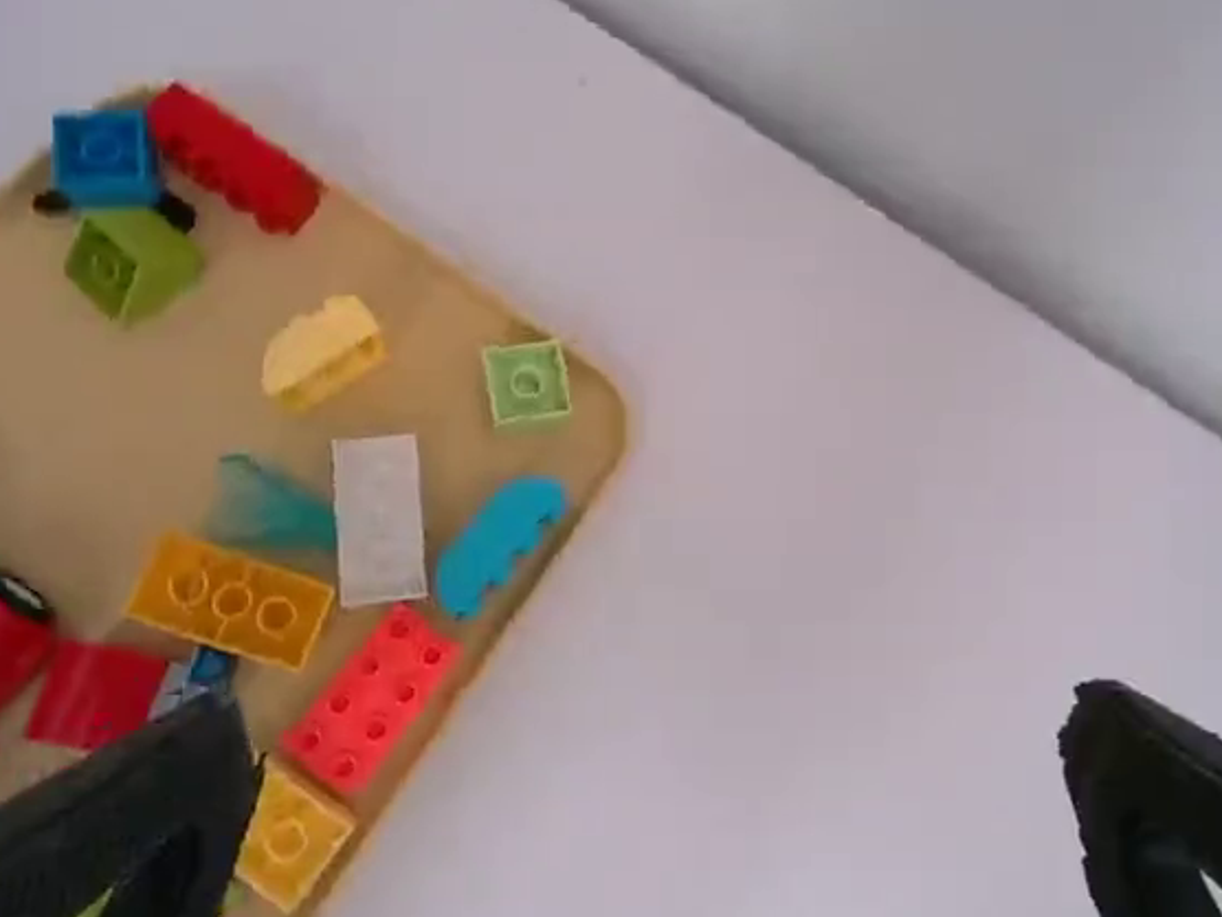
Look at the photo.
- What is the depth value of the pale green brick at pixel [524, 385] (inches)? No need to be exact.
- The pale green brick at pixel [524, 385] sits about 14 in away.
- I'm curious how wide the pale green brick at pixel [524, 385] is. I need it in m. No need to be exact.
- About 0.03 m, judging by the image.
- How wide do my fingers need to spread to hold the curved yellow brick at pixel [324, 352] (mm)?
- Around 33 mm across.
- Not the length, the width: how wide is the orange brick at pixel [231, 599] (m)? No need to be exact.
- Roughly 0.03 m.
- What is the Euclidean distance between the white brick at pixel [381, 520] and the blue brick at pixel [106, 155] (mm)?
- 179 mm
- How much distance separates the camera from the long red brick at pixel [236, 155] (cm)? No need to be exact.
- 34 cm from the camera.
